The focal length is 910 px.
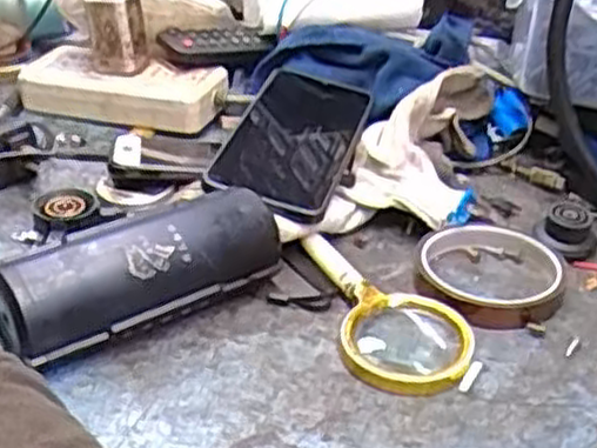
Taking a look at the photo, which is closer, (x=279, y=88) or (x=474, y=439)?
(x=474, y=439)

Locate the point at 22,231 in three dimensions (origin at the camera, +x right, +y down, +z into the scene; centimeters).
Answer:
(-17.1, 0.4, 57.8)

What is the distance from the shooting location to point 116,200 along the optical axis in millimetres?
582

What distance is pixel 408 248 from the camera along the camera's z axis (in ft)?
1.880

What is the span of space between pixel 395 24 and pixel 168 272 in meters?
0.359

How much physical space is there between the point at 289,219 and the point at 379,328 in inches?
3.85

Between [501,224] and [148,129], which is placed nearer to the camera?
[501,224]

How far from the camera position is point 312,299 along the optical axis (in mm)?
518

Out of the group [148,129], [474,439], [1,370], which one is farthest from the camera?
[148,129]

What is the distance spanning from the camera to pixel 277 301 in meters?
0.517

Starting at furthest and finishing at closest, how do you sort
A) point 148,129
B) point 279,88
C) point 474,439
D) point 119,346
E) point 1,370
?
point 279,88 > point 148,129 > point 119,346 > point 474,439 > point 1,370

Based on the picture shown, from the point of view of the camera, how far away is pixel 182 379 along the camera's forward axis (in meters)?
0.459

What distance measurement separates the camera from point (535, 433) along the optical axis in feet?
1.415

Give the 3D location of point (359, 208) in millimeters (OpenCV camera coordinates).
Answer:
(39, -10, 588)

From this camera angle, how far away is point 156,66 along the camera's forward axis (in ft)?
2.346

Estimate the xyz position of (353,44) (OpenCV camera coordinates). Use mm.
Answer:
(40, -132, 666)

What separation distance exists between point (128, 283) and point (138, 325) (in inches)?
0.88

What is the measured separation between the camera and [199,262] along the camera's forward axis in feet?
1.589

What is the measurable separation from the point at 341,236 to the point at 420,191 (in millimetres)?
59

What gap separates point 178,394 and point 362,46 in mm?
322

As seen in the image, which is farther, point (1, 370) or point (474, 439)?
point (474, 439)

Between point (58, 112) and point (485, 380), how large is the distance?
1.349ft

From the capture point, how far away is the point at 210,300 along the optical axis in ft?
1.644
